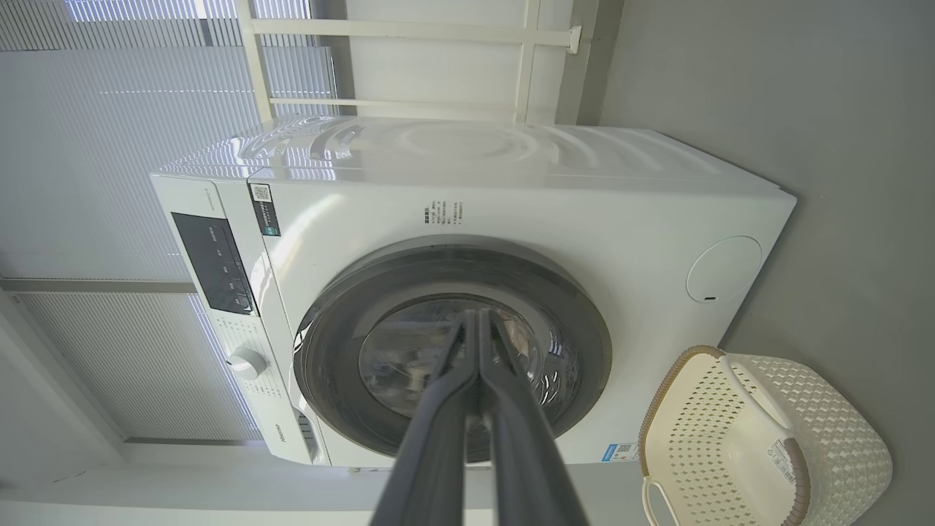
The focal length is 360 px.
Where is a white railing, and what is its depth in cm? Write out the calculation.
Location: (527, 35)
Edge pixels: (247, 61), (532, 61)
Apparent size = 532 - 247 = 285 px
Physical size: about 79.0 cm
Distance = focal length * physical size / apparent size = 360 * 79.0 / 285 = 99.8 cm
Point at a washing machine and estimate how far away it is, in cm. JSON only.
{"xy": [365, 225], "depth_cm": 41.2}
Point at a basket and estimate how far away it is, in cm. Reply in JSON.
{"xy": [764, 454], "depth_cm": 47.7}
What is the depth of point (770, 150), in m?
0.482
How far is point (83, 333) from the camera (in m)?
1.468
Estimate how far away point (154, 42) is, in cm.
98.7
